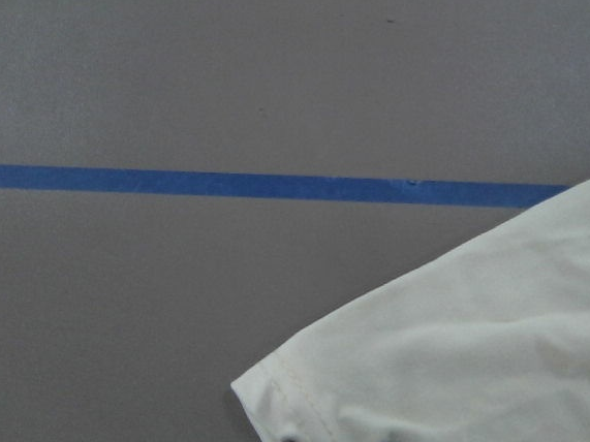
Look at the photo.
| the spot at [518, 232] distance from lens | 17.3 cm |
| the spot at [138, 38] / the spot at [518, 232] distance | 17.4 cm |
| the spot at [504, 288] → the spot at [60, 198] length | 16.8 cm |
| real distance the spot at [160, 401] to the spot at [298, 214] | 8.0 cm |
